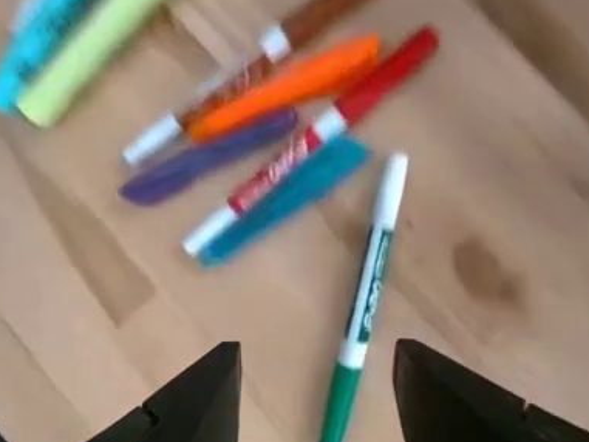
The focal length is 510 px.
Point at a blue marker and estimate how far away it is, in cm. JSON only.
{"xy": [47, 34], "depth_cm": 22.6}
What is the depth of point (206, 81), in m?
0.225
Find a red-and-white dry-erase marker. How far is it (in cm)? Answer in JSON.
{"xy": [356, 102], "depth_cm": 20.4}
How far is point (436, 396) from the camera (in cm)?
8.3
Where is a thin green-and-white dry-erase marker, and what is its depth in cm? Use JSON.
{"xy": [353, 350], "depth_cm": 21.3}
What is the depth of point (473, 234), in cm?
20.5
